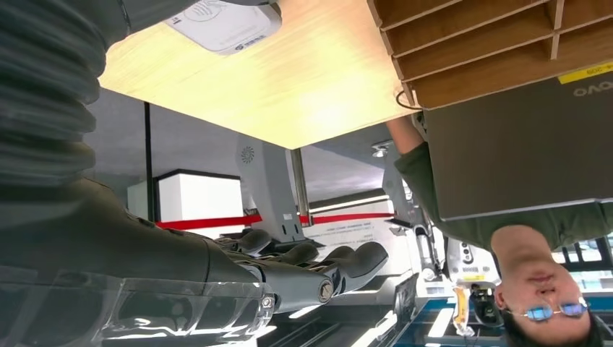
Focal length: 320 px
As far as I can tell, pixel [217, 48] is 0.321 m from the camera.
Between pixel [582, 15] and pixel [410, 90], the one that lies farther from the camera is pixel [410, 90].
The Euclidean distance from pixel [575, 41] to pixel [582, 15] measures 0.028 m.
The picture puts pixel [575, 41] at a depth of 0.216 m.
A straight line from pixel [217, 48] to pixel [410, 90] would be 0.192 m long.
